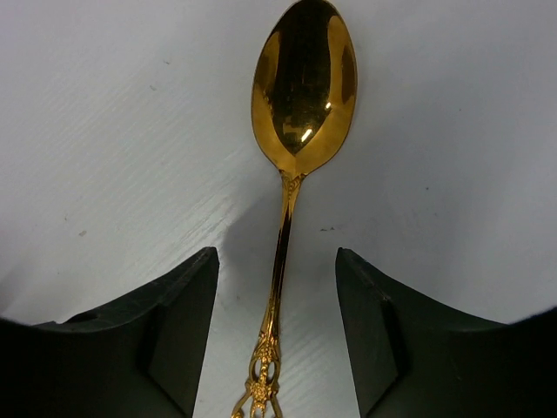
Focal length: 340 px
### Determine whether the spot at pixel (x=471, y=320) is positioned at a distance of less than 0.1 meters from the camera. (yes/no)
Yes

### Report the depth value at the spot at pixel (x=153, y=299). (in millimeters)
89 millimeters

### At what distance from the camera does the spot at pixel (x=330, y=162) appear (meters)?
0.150 meters

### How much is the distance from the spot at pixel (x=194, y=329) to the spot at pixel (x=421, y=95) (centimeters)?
12.8 centimeters

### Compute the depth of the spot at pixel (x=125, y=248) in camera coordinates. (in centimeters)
16.3 centimeters

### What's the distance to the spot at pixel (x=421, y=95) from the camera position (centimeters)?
14.3 centimeters

